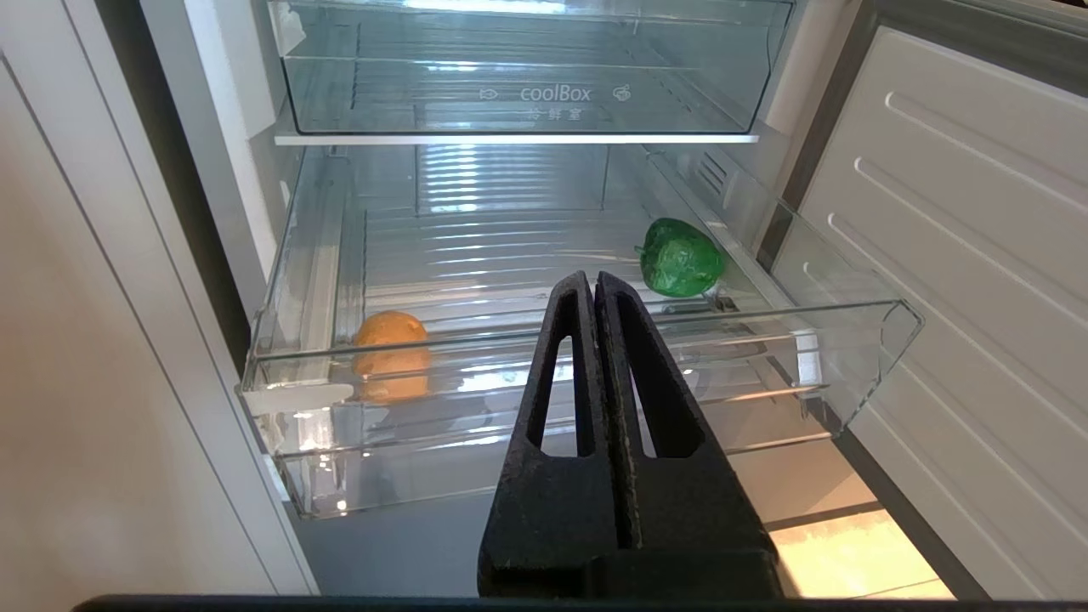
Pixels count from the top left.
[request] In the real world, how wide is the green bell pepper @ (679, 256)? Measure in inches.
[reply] about 3.4 inches
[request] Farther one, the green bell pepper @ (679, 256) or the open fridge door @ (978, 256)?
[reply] the green bell pepper
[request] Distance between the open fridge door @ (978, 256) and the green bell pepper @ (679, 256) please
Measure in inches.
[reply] about 9.6 inches
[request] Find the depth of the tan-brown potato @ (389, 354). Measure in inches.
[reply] about 12.5 inches
